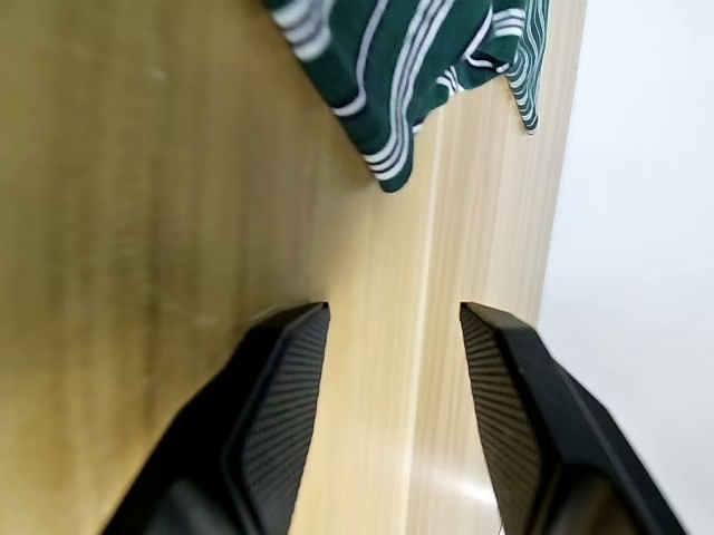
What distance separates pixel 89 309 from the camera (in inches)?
2.55

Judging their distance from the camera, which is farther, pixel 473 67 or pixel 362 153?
pixel 473 67

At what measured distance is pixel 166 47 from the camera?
2.62 inches

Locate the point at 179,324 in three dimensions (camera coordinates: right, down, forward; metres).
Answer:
(-0.041, 0.009, 0.076)

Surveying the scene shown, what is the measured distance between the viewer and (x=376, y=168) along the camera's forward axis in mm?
114

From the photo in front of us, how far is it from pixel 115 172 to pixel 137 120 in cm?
1.1

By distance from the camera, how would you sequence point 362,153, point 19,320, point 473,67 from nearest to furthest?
1. point 19,320
2. point 362,153
3. point 473,67

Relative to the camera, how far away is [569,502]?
54 mm

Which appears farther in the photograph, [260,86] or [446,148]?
[446,148]

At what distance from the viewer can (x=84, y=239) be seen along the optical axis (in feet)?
0.205

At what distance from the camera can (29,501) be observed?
0.062 m

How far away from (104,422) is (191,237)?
42mm

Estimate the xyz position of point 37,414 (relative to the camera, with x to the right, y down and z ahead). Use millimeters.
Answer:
(-60, 23, 61)

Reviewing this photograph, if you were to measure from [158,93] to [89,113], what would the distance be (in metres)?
0.013

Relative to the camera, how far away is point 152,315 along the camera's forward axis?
7.2cm

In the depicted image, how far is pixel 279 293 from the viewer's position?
0.311ft

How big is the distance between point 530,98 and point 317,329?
0.889ft

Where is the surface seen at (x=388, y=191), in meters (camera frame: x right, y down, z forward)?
(0.009, -0.036, 0.127)

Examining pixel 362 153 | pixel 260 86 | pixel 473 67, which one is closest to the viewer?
pixel 260 86

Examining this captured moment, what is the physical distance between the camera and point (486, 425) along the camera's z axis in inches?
3.03

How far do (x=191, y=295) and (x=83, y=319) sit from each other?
0.019 meters

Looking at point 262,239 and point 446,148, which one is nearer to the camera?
point 262,239

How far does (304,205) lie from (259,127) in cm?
2.3
